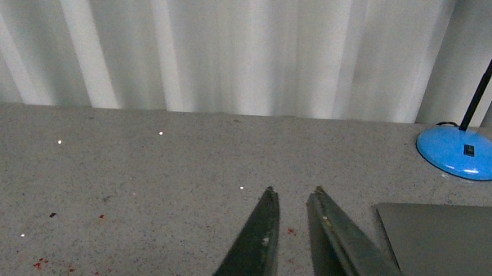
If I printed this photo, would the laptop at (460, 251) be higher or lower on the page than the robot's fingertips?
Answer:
The laptop at (460, 251) is lower in the photo.
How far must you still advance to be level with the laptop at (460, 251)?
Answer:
I'd say 7.0 in.
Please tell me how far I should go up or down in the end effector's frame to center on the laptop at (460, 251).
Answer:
The gripper should go 9.6 in down.
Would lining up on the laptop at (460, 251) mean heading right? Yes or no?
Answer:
Yes
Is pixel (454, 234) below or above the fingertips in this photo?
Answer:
In the photo, pixel (454, 234) is below the fingertips.
